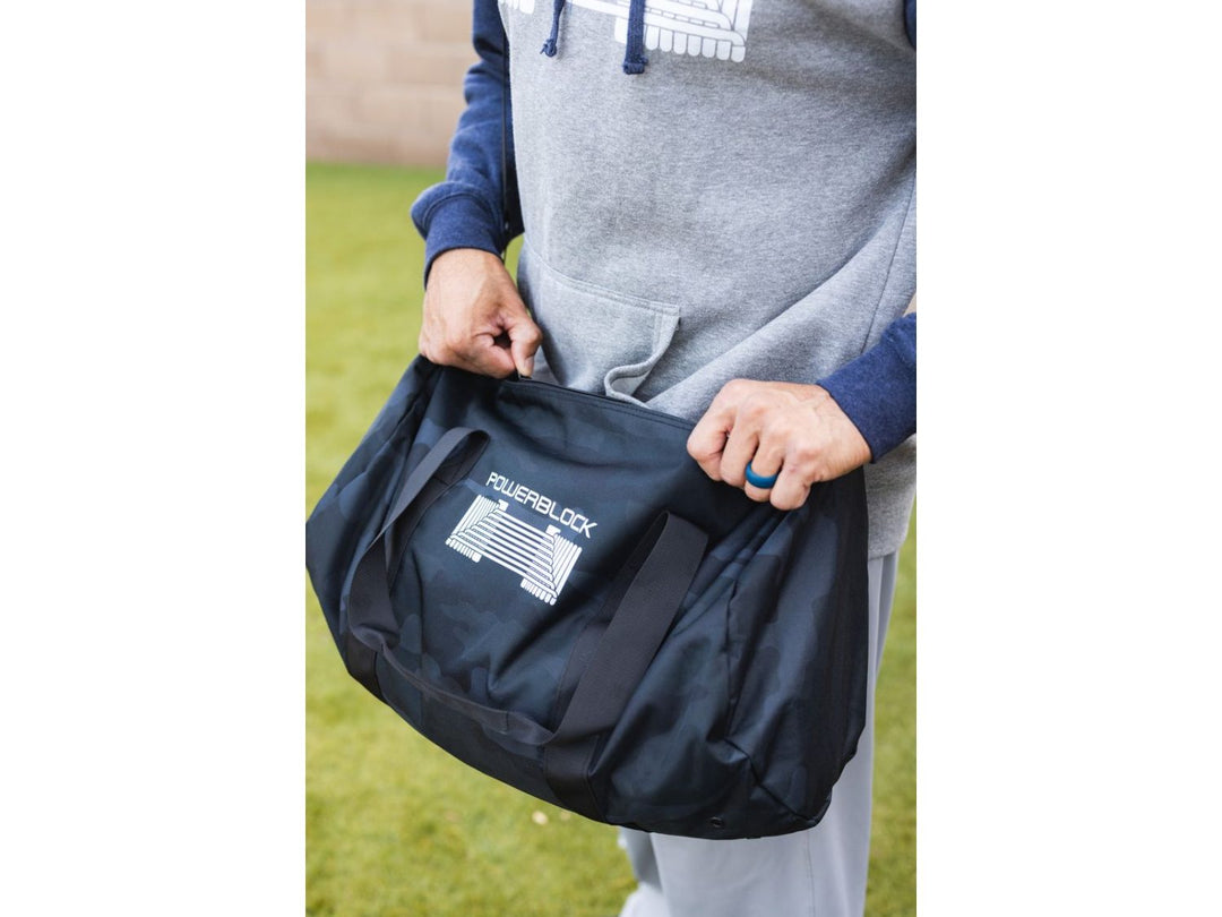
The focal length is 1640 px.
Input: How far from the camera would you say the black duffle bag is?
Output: I'd estimate 1.107 meters.
